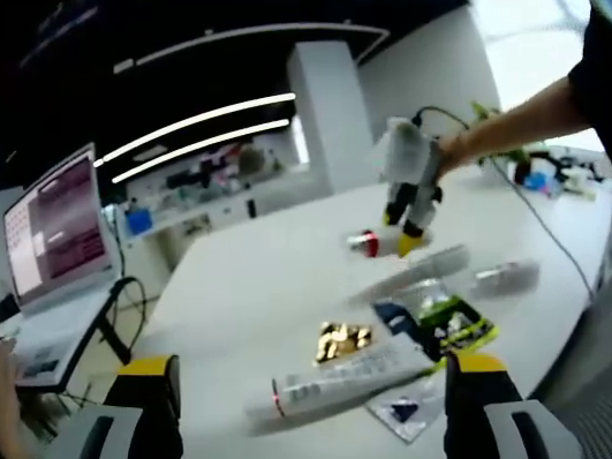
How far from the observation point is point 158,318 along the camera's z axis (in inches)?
16.67

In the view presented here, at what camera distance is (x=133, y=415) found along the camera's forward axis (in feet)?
0.598

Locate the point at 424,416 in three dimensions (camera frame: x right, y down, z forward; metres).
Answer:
(0.104, 0.159, 0.148)

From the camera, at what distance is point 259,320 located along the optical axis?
1.188 feet

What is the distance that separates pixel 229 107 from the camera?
399.8 cm

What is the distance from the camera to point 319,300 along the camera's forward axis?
1.241ft

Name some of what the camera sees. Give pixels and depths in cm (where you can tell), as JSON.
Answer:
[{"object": "small dark sachet", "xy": [402, 409], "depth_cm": 16.2}, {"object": "green-and-silver sachet", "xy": [448, 320], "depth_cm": 25.0}, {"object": "laptop", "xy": [51, 239]}, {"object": "white tube", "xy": [345, 377], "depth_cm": 19.6}, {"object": "white table", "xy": [247, 291], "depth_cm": 46.7}, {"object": "gold packet", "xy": [341, 339], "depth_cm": 25.9}]

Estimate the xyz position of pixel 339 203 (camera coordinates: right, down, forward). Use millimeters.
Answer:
(142, -111, 1040)

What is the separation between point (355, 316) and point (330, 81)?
9.537 feet

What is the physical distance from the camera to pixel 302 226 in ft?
2.696

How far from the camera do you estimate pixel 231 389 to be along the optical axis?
0.231m

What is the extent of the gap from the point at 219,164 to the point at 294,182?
245.6cm

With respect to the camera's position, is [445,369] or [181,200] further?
[181,200]

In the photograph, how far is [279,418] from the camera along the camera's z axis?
18.6 cm

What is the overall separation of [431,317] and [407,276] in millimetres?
112

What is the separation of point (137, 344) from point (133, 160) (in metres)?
5.115

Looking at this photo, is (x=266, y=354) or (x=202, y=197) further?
(x=202, y=197)

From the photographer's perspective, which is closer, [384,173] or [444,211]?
[384,173]
